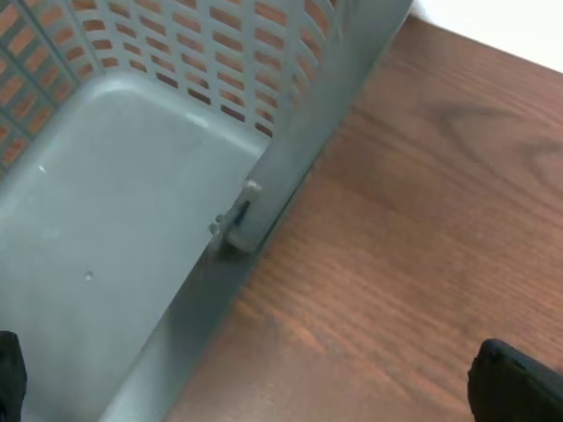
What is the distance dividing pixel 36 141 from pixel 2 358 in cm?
39.6

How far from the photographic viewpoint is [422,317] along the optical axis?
0.42 metres

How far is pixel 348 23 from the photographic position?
0.20 metres

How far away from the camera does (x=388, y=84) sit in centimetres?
49.6

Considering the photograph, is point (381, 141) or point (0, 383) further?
point (381, 141)

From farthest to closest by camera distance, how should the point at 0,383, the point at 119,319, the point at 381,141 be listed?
1. the point at 381,141
2. the point at 119,319
3. the point at 0,383

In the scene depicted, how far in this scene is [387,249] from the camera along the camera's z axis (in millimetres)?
443

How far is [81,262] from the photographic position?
0.42 meters

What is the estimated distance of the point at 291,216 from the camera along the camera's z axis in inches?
17.79

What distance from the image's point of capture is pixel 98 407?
0.39 meters

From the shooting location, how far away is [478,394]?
10.0cm

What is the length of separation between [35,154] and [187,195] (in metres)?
0.15

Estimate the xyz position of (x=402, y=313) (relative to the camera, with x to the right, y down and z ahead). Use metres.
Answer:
(0.102, 0.087, 0.425)

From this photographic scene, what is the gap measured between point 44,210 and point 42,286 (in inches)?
2.72

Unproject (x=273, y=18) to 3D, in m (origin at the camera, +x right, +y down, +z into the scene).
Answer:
(-0.005, -0.119, 0.297)

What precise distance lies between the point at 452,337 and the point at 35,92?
0.41 meters

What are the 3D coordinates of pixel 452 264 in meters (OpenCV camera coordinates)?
(0.150, 0.047, 0.439)

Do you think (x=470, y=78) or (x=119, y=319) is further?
(x=470, y=78)

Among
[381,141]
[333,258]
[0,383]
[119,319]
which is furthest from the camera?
[381,141]

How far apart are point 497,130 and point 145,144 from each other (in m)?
0.34

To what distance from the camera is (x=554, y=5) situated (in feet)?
1.45

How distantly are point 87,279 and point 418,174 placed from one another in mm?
316

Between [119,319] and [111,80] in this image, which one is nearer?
[119,319]
